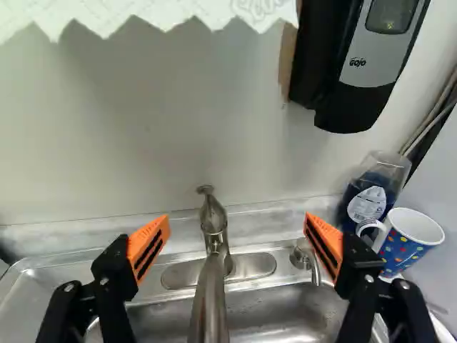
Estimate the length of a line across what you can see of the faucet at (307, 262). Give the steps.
True size ≈ 8.6 cm
Endpoints: (295, 246), (320, 280)
Size in pixels = sqrt((320 - 295)^2 + (280 - 246)^2) = 42 px
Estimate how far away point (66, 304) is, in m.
0.089
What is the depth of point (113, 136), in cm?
29.3
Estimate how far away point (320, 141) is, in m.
0.354
